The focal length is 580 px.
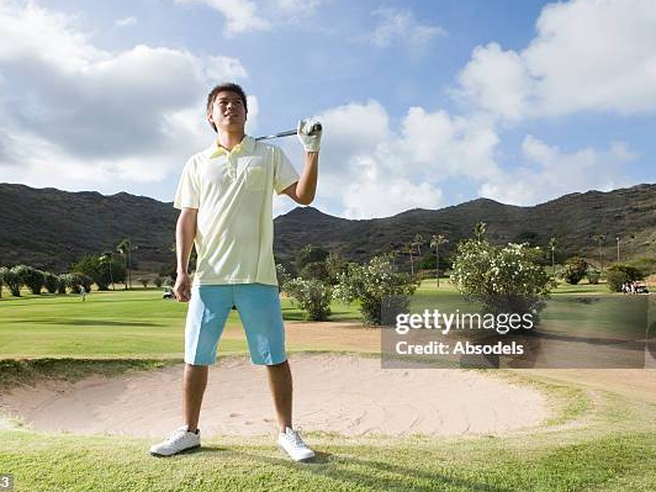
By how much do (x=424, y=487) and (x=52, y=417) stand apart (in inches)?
292

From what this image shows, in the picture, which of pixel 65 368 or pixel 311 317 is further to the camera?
pixel 311 317

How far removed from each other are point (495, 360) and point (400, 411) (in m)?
10.6

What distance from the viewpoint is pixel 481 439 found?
18.1 ft

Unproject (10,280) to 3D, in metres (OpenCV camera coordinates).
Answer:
(-34.02, 3.69, 60.88)

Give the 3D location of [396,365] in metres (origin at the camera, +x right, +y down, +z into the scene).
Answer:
(1.51, 2.65, 12.82)

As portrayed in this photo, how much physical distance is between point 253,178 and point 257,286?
0.86m

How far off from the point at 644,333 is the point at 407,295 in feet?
34.8

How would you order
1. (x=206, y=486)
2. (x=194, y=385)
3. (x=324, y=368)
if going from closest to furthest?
(x=206, y=486) < (x=194, y=385) < (x=324, y=368)

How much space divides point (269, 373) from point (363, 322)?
25.4 meters

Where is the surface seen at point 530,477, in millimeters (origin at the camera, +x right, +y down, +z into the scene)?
(1553, 1777, 4454)

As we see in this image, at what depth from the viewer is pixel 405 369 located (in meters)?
12.6

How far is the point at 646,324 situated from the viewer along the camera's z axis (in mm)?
28367

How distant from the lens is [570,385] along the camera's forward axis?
10.2 m

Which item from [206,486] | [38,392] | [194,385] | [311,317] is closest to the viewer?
[206,486]

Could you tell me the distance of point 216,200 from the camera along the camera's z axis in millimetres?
4597

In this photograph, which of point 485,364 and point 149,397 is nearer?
point 149,397

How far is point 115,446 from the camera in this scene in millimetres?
4778

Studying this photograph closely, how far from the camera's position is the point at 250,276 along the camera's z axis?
4.44m

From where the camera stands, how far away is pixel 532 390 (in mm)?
10450

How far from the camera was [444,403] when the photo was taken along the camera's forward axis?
34.2 ft

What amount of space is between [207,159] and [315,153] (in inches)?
37.0
